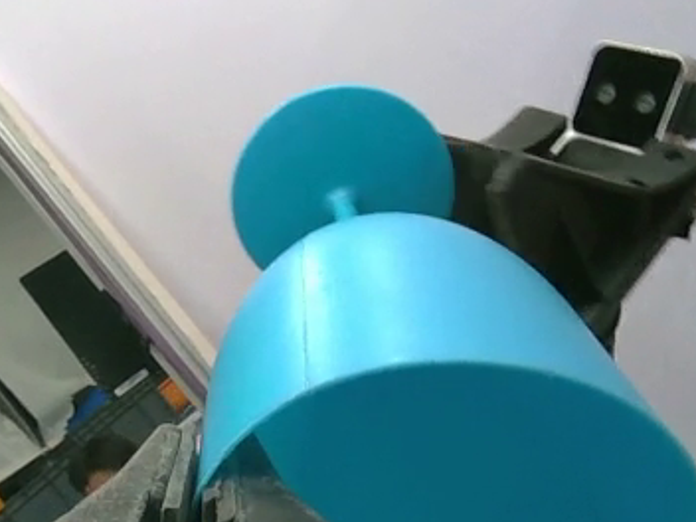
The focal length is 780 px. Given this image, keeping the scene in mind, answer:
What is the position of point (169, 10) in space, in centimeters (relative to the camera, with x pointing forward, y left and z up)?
(75.3, 17.2, 23.8)

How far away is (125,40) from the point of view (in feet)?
2.54

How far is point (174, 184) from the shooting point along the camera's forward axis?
2.643ft

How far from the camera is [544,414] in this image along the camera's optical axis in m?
0.11

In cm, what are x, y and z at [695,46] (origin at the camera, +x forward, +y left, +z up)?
(63.7, -25.5, 15.7)

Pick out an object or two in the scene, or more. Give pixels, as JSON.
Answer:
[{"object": "blue wall", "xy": [439, 384]}]

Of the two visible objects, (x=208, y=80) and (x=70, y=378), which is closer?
(x=208, y=80)

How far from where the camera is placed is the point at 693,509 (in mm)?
117

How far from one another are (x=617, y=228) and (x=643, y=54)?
106 millimetres

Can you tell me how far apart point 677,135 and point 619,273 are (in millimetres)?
96

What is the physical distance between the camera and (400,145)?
26.3 centimetres

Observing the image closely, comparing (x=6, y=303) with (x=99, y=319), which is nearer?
(x=99, y=319)

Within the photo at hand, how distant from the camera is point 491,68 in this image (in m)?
0.68

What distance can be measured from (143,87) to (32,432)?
8.985 feet

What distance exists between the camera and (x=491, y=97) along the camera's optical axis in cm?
69.1

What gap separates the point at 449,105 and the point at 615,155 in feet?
1.23

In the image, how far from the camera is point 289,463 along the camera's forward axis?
11.4cm

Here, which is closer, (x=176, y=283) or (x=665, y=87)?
(x=665, y=87)
